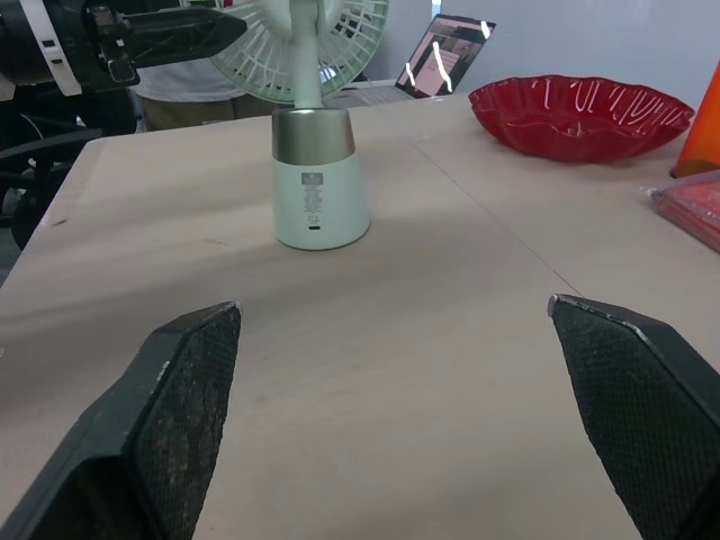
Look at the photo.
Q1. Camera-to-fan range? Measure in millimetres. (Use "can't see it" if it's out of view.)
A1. 325 millimetres.

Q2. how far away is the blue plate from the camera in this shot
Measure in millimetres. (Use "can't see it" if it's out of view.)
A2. can't see it

